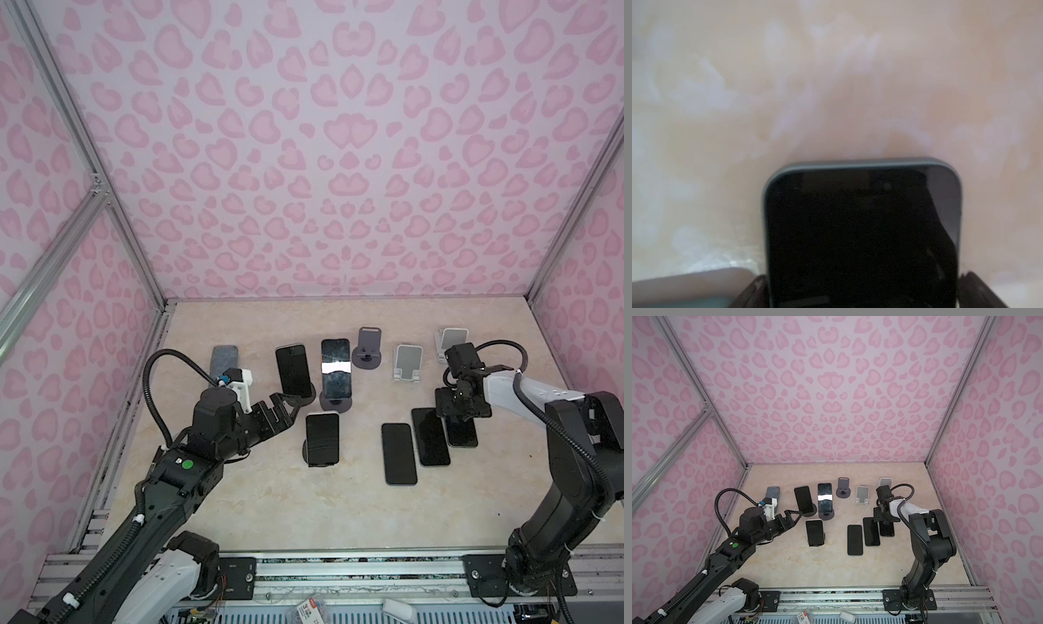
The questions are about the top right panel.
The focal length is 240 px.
In the end effector's own frame, reaching the phone at (862, 217) takes a move of 0.1 cm to the right, 3.2 cm up and 0.1 cm forward.
